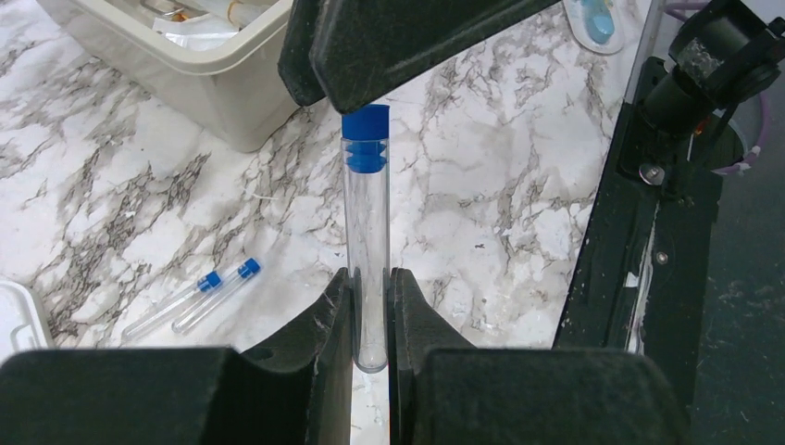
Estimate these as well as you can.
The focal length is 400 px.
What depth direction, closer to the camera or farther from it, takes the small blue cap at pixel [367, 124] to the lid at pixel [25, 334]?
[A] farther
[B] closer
A
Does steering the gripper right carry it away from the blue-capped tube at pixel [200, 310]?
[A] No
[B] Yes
B
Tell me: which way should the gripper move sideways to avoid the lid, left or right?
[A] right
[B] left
A
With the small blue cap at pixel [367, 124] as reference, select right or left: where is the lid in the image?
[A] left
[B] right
A
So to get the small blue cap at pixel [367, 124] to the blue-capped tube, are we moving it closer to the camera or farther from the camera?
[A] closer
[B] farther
B
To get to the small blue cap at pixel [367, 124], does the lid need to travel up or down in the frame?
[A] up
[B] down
A
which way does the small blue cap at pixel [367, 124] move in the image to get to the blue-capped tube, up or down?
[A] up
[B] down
B
